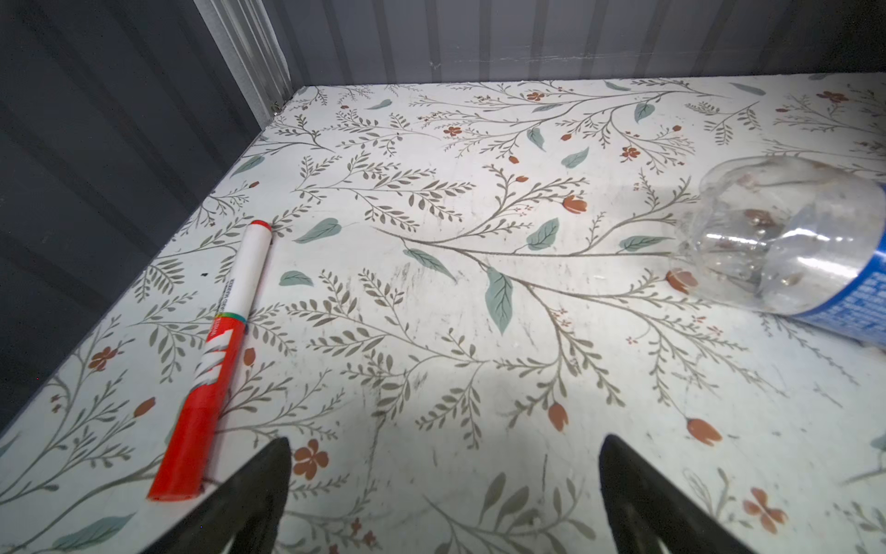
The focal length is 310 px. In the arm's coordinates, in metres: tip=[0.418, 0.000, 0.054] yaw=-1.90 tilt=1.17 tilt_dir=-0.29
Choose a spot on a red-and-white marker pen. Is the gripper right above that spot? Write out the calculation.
Red-and-white marker pen: pixel (180, 476)
Spot straight below the gripper: (449, 481)
Error right in the picture ≈ -0.107 m
Error up in the picture ≈ 0.003 m
Picture right, in the arm's axes = (cos(yaw), sin(yaw)) = (cos(-1.90), sin(-1.90)) = (-0.323, -0.946)
Picture up, in the arm's axes = (-sin(yaw), cos(yaw)) = (0.946, -0.323)
Move = error right * picture right + error up * picture up = -0.107 * (-0.323, -0.946) + 0.003 * (0.946, -0.323) = (0.037, 0.100) m
Goal = tip + move = (0.418, 0.000) + (0.037, 0.100) = (0.455, 0.100) m
Length of the move = sqrt(0.037^2 + 0.100^2) = 0.107 m
Lined up (within 0.02 m)? 0.107 >= 0.02, so no
